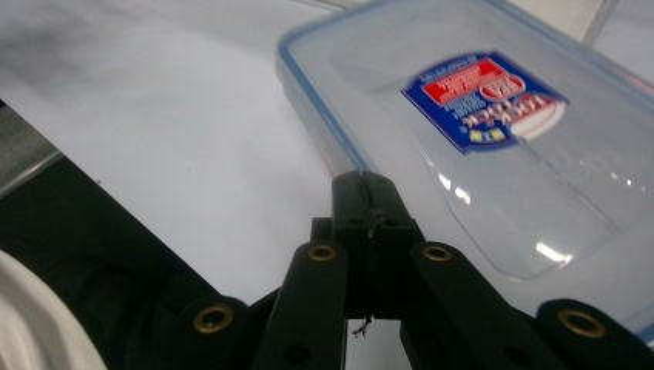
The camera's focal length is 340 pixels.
i need the depth for the container lid at 494,145

7.3 inches

Which has more distance from the camera: point 122,125 or point 460,162?

Point 122,125

Can you measure point 48,174 to point 312,176?

8.3 inches

Check whether the distance from the camera to point 571,191 is below 9.2 inches. Yes or no?

Yes

Between point 398,218 and point 312,176, which is nearer the lens?

Point 398,218

